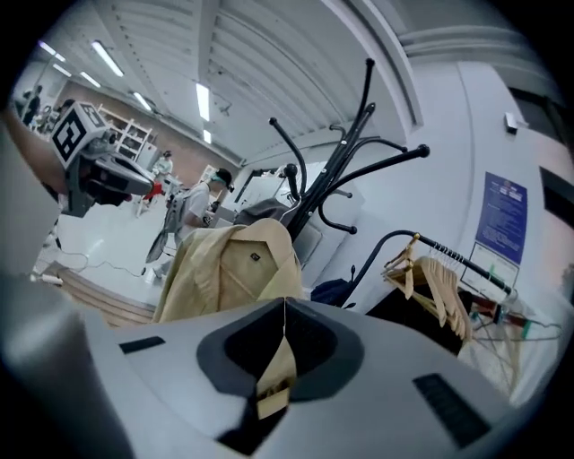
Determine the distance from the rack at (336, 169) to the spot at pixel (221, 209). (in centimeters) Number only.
134.4
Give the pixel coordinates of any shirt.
(230, 269)
